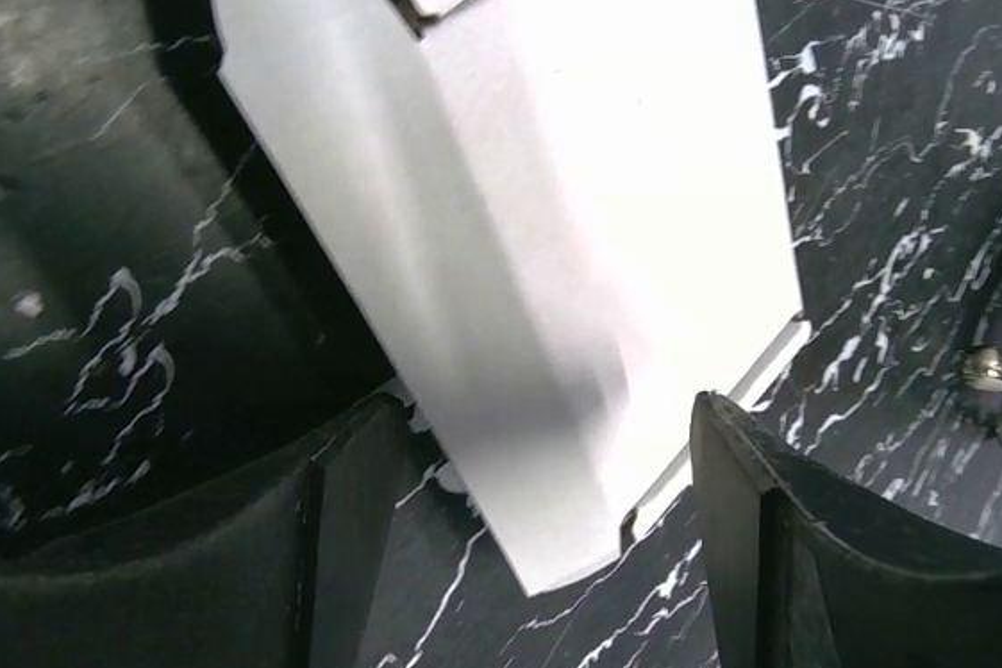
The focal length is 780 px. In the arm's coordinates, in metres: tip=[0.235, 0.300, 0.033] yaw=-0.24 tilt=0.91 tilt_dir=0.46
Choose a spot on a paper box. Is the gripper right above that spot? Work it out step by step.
Paper box: at (534, 184)
Where the gripper would land: (539, 408)
Gap right in the picture: about -0.005 m
Gap up in the picture: about 0.044 m
Picture right, in the arm's axes = (cos(yaw), sin(yaw)) = (cos(-0.24), sin(-0.24)) = (0.971, -0.238)
Picture up, in the arm's axes = (-sin(yaw), cos(yaw)) = (0.238, 0.971)
Move = gap right * picture right + gap up * picture up = -0.005 * (0.971, -0.238) + 0.044 * (0.238, 0.971) = (0.006, 0.044) m
New position = tip + move = (0.235, 0.300) + (0.006, 0.044) = (0.241, 0.344) m
Distance to move = sqrt(0.006^2 + 0.044^2) = 0.044 m
Lined up (within 0.02 m)? 0.044 >= 0.02, so no
